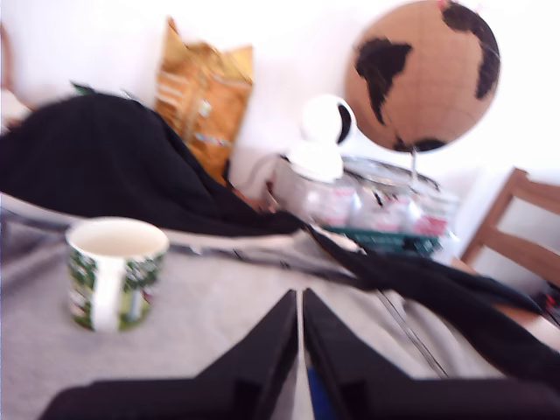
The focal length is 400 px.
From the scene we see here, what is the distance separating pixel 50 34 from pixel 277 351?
69.7 cm

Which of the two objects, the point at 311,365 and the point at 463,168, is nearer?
the point at 311,365

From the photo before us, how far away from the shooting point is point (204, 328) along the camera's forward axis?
37.4 centimetres

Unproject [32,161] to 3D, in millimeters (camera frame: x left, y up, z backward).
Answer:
(276, 52, -439)

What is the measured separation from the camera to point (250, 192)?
2.558 ft

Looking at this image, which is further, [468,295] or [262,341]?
[468,295]

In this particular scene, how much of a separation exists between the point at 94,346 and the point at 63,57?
0.499m

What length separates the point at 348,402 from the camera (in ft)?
0.217

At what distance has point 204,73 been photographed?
0.610 meters

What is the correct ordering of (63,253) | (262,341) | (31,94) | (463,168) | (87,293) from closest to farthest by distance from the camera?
(262,341) < (87,293) < (63,253) < (31,94) < (463,168)

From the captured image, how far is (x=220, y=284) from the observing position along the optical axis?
44.6 cm

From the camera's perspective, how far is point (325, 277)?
1.681ft

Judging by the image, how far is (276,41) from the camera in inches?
27.56

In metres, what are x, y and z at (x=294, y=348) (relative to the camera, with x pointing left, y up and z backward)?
(-0.003, -0.041, -0.117)

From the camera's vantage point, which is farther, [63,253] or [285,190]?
[285,190]

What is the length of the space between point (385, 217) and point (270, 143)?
0.899 feet

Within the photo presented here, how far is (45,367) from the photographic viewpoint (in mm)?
297

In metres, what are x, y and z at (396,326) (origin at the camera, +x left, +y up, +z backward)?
(-0.126, -0.131, -0.442)

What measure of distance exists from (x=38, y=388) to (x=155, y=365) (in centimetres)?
8.1

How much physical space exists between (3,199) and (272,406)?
439 millimetres

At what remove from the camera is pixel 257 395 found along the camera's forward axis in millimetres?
72

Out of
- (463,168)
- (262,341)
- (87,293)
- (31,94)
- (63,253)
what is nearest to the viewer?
(262,341)

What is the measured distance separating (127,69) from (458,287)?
0.598m
